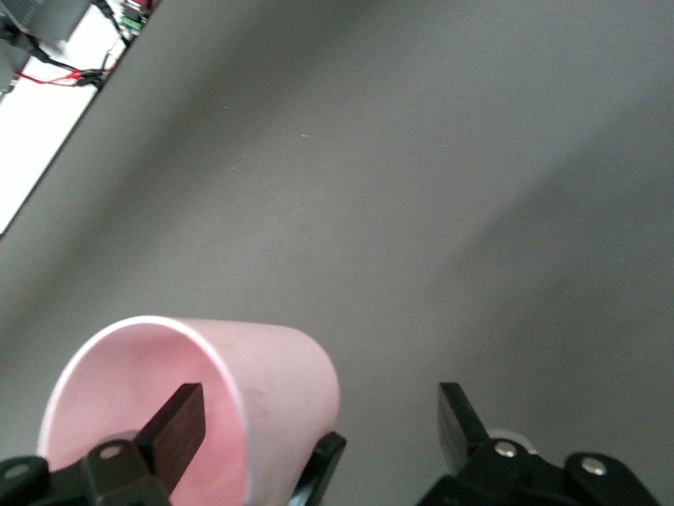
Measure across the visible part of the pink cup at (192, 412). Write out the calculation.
Real size ≈ 9.8 cm
Edge pixels: (49, 400), (333, 424)
Size in pixels = √((333 - 49)² + (424 - 400)²) = 285 px
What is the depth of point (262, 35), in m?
0.477
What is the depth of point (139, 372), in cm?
16.1
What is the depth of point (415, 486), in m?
0.549
